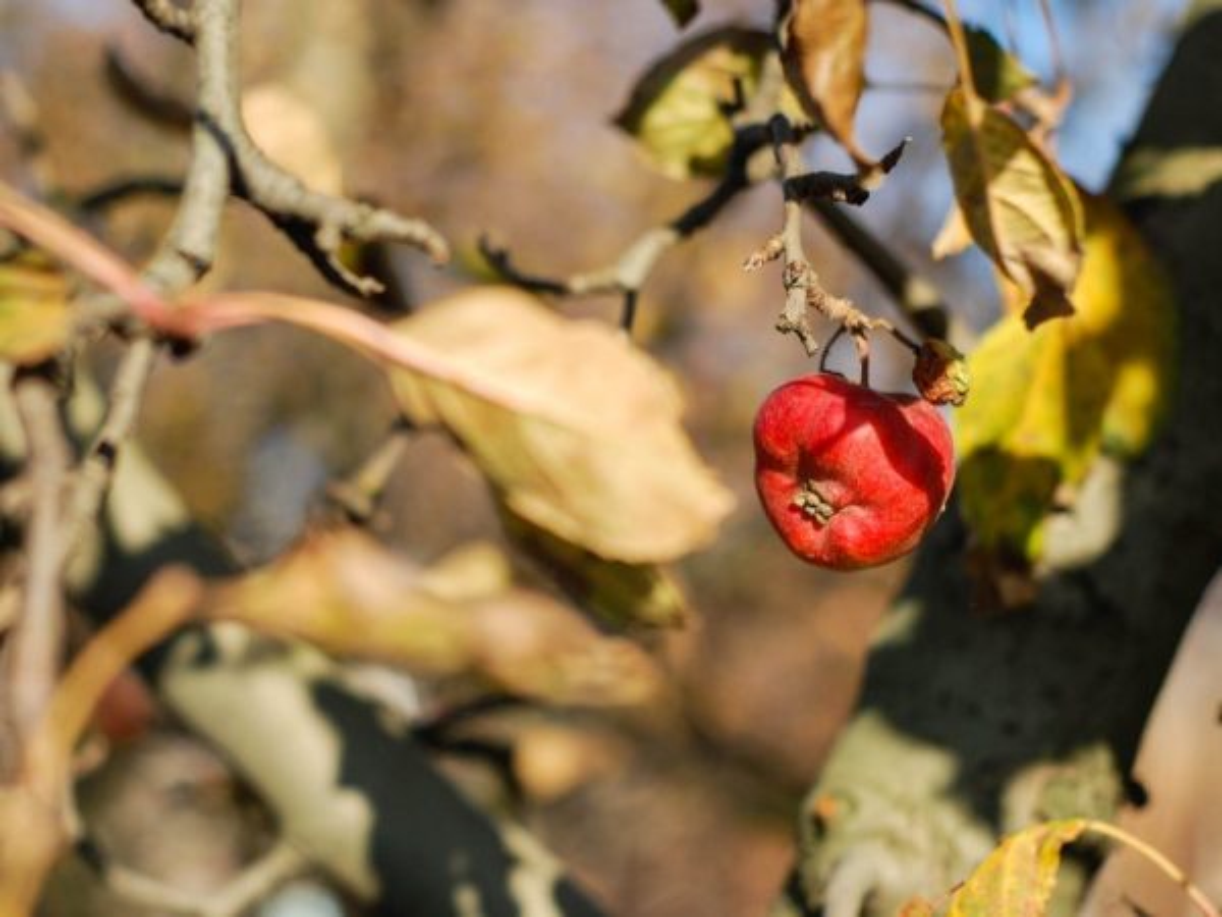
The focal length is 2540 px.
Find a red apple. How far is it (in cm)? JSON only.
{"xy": [850, 469], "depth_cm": 45.8}
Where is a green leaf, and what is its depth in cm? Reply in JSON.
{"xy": [1066, 390], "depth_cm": 54.6}
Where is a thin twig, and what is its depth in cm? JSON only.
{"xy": [644, 243], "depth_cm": 57.5}
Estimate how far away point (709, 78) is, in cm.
56.8
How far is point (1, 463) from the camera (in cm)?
68.6
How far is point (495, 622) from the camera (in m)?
0.54
